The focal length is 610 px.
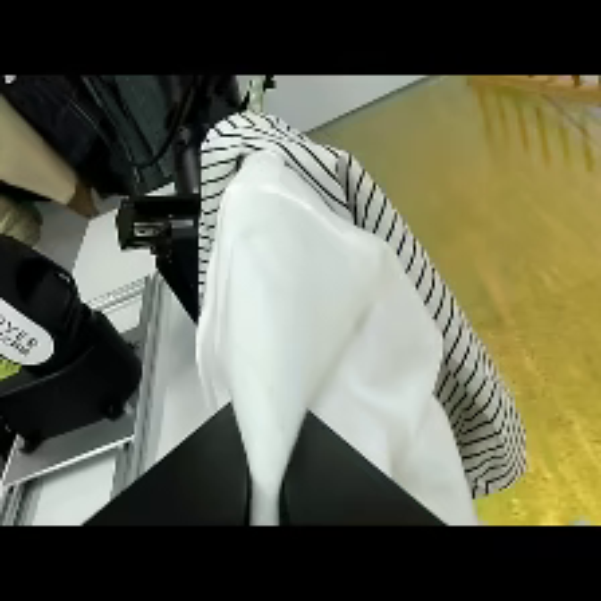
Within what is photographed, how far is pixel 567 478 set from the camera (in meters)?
0.389

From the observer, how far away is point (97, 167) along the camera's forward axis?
4.101 feet

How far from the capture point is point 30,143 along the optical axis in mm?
1172

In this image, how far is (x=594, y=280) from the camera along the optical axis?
0.508 meters

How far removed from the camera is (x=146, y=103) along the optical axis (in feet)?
3.603

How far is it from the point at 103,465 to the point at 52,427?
71 mm

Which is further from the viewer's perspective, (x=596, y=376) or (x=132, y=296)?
(x=132, y=296)

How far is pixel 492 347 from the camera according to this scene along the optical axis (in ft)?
1.652

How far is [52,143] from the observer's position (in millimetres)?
1212

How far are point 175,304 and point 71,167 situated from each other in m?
0.617

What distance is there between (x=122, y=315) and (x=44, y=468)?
26.3 cm

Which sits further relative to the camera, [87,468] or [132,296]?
[132,296]

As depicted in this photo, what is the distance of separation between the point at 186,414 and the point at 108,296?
0.322 m

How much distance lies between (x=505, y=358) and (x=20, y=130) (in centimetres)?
100.8

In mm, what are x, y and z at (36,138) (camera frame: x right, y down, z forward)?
(-429, -369, 1183)

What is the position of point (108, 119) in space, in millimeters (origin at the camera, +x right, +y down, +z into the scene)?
(-280, -390, 1139)

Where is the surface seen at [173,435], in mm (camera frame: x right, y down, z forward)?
(-84, 101, 590)

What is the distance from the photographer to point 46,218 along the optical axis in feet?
4.471

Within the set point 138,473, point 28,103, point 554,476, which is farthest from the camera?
point 28,103

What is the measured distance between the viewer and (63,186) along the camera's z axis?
1227 millimetres

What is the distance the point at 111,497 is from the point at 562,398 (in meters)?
0.377

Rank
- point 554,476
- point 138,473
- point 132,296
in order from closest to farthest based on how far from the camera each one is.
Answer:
point 554,476 < point 138,473 < point 132,296

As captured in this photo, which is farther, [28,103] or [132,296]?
[28,103]
